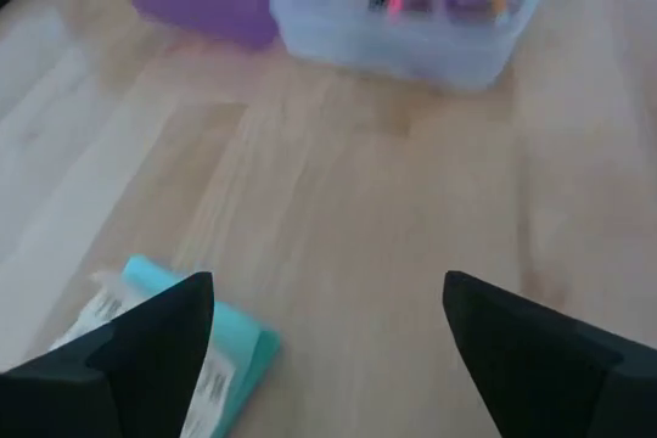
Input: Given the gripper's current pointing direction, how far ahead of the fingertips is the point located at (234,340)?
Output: 1.4 centimetres
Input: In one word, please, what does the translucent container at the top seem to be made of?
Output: Plastic
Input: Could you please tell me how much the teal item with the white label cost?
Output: I'm sorry, but the price of the teal item can't be determined from the photo.
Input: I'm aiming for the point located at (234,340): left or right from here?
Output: left
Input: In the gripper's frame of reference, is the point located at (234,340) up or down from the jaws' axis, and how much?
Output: down 2.7 centimetres
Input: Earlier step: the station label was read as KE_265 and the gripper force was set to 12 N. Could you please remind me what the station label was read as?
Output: The station label was read as KE_265.
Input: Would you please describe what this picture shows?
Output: A gripper's two dark fingers are seen above a light, wood-grained surface, with a teal item bearing a white label at the lower left and a translucent container beside something purple at the top.
